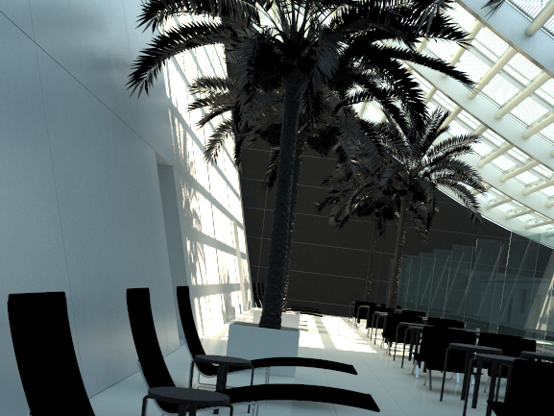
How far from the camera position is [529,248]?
47.5 ft

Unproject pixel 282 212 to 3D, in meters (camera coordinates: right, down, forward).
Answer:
(0.09, 0.08, 12.37)

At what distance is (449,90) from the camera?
24.5m

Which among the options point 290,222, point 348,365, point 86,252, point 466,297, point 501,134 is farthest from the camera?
point 501,134

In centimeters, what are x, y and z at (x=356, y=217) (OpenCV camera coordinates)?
(347, 43, 3702)

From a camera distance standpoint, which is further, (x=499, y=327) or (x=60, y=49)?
(x=499, y=327)

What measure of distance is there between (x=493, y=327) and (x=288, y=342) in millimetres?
6683

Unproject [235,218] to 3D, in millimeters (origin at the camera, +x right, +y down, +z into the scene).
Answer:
(-1525, 426, 31805)

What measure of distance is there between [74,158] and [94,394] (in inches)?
95.5

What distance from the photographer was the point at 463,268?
65.9 feet

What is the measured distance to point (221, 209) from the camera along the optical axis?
25.9 metres

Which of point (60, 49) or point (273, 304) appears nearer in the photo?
point (60, 49)

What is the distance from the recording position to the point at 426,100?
27.6m

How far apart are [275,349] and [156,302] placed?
2.01 metres

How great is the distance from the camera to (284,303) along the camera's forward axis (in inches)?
711

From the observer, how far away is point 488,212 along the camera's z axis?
36.4 meters

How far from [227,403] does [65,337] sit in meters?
1.38

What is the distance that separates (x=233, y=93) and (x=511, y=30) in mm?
6035

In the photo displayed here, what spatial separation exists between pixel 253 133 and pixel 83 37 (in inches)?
245

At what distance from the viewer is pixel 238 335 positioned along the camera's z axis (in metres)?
11.7

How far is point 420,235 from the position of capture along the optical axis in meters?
33.3

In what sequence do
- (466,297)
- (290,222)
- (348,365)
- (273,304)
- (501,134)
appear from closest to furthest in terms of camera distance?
1. (348,365)
2. (273,304)
3. (290,222)
4. (466,297)
5. (501,134)

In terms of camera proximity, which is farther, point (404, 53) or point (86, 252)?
point (404, 53)
